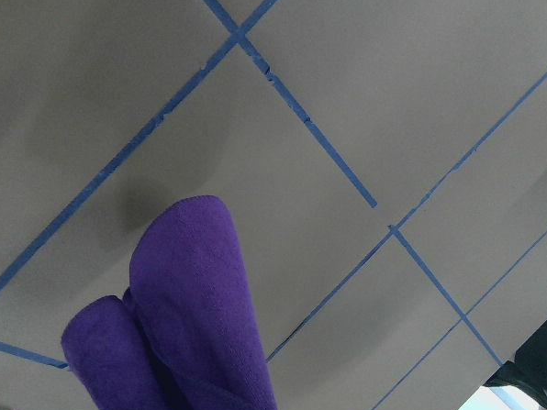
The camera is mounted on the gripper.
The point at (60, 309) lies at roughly 455 mm from the camera.
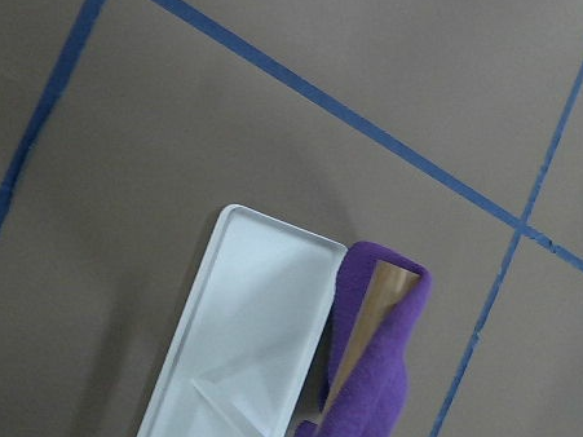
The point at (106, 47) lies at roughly 335 mm from the camera.
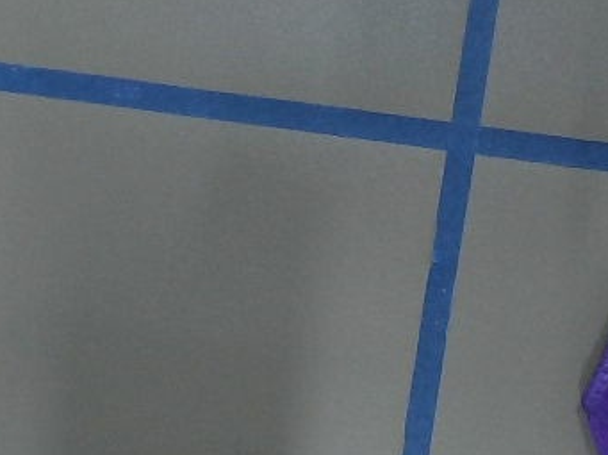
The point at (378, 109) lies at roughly 293 mm from the camera.
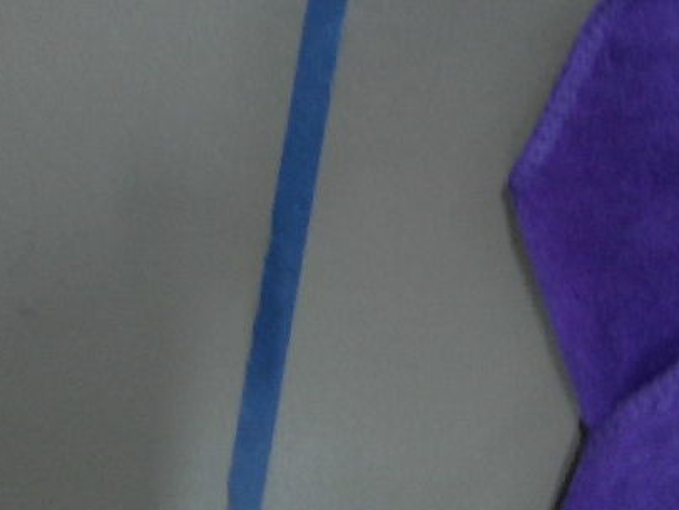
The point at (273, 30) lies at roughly 193 mm from the camera.
